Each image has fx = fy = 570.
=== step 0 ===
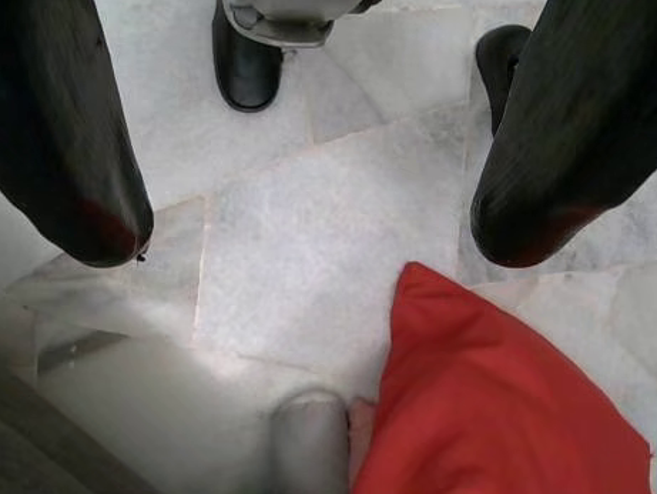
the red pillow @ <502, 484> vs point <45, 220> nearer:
Point <45, 220>.
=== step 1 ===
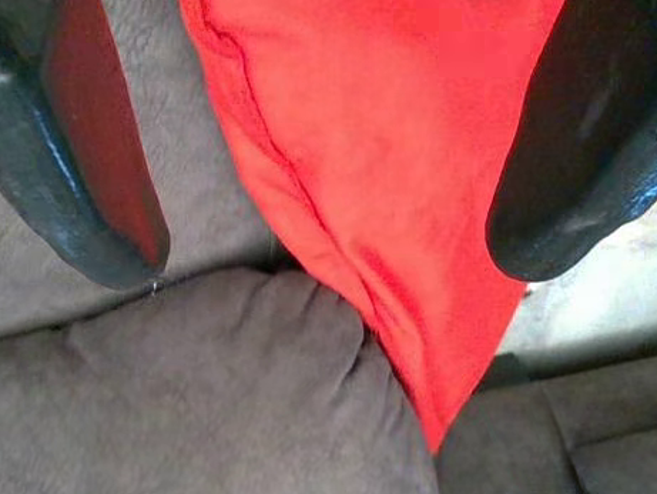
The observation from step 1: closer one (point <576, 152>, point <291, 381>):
Point <576, 152>.
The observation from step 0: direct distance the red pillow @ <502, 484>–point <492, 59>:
43.9 centimeters.
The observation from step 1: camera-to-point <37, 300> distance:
28.2 centimeters.
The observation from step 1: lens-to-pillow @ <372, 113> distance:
22.7 centimeters.
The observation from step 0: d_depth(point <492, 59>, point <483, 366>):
11.9 centimeters.
